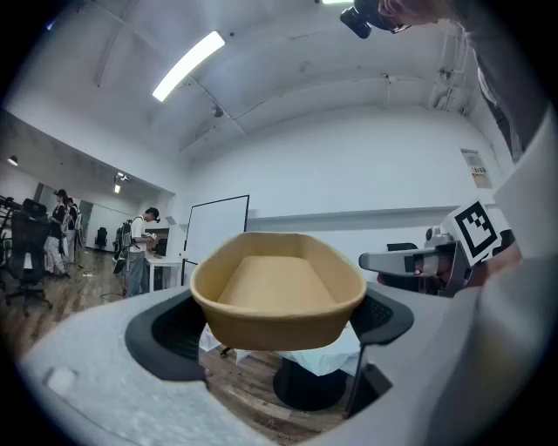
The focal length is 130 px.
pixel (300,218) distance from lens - 150 cm
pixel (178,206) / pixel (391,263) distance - 333 cm
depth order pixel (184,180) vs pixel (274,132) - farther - pixel (184,180)
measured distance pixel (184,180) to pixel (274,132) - 227 cm
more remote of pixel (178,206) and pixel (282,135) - pixel (178,206)
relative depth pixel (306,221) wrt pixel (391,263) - 135 cm
